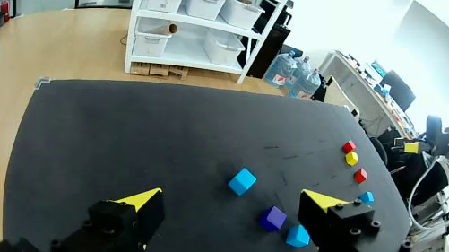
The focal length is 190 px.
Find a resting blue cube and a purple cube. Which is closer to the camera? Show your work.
Resting blue cube: at (245, 179), depth: about 29.5 cm
Purple cube: at (272, 218), depth: about 26.5 cm
Compare the depths: 26.5 < 29.5
Closer to the camera: purple cube
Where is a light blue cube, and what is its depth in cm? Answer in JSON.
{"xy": [298, 238], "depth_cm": 25.2}
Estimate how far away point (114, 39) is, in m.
1.58
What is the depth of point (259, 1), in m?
1.62
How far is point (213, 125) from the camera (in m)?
0.39
